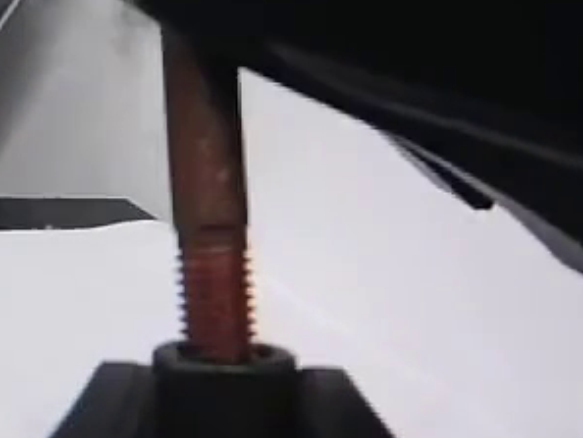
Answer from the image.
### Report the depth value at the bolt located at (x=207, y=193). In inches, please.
The bolt located at (x=207, y=193) has a depth from the camera of 4.4 in.

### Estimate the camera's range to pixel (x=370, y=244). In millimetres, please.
Relative to the camera, pixel (x=370, y=244) sits at a depth of 763 mm.

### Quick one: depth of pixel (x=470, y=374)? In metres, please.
Pixel (x=470, y=374) is at a depth of 0.723 m.

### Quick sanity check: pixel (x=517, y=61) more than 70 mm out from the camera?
Yes

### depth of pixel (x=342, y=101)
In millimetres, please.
The camera is separated from pixel (x=342, y=101) by 107 mm.

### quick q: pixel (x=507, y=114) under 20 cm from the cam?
Yes

